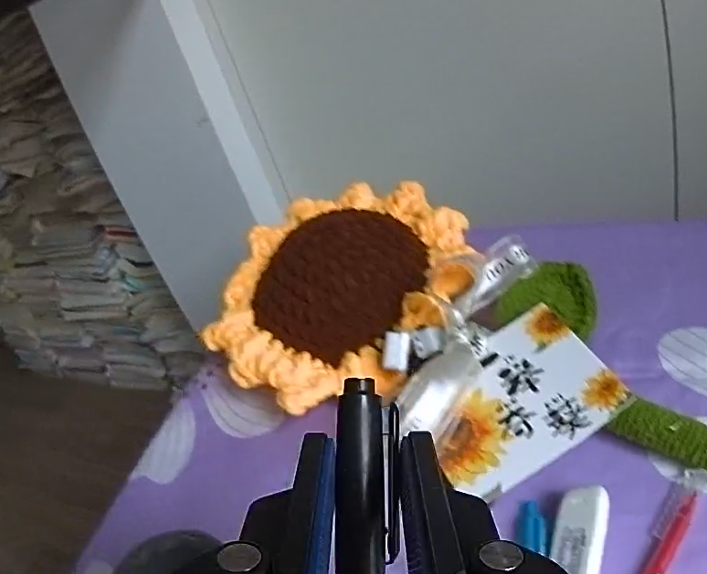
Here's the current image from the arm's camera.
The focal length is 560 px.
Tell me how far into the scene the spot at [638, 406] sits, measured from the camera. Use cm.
Somewhere near 27.1 cm.
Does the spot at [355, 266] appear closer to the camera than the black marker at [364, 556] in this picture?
no
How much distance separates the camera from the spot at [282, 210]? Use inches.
Maybe 31.9 in.
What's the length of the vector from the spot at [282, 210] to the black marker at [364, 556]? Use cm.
They're about 72.9 cm apart.
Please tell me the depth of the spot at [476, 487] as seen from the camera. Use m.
Roughly 0.274 m.
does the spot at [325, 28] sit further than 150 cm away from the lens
no
